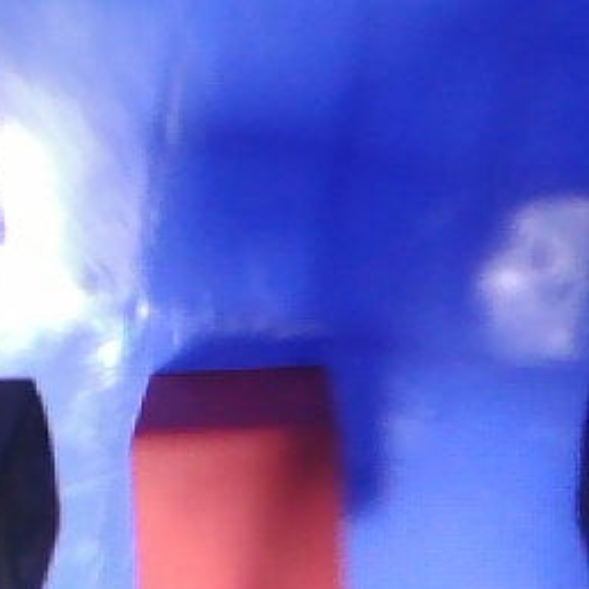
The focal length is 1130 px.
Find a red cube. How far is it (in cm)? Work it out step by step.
Location: (238, 455)
Edge pixels: (136, 504), (341, 494)
Apparent size = √((341 − 136)² + (504 − 494)²) = 205 px
True size ≈ 3.7 cm
Depth = focal length × true size ÷ apparent size = 1130 × 3.7 ÷ 205 = 20.4 cm
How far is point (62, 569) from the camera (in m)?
0.245
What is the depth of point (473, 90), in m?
0.239
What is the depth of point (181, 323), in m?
0.239
